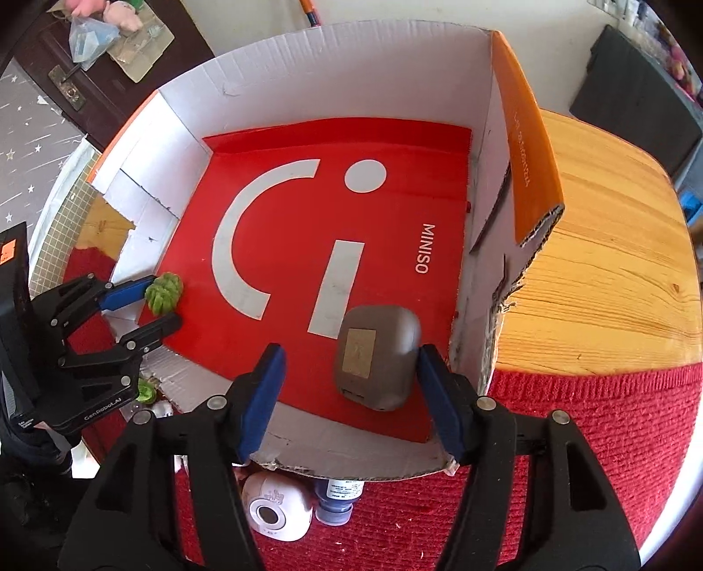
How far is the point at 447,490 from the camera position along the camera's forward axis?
0.383ft

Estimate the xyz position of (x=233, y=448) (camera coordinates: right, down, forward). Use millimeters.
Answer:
(-31, 43, 61)

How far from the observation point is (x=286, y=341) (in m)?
0.160

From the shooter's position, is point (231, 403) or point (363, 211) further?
point (363, 211)

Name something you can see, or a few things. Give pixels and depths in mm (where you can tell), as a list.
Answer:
- white round gadget (277, 507): 111 mm
- grey case (378, 356)
- dark-capped bottle (338, 501): 108 mm

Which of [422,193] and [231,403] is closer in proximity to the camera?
[231,403]

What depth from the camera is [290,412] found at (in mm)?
140

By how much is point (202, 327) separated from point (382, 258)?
137mm

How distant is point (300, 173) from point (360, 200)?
59mm

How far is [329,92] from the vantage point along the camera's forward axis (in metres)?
0.152

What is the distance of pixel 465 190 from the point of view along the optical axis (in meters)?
0.156

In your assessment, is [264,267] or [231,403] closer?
[231,403]

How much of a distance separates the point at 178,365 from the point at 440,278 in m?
0.189

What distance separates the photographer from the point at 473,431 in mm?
66

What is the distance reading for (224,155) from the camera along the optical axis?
23.1 cm

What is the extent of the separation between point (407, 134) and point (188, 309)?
0.695 feet

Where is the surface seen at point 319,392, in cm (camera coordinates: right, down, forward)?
(-1.5, 5.6, 14.6)

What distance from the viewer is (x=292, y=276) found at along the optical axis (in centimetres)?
17.1
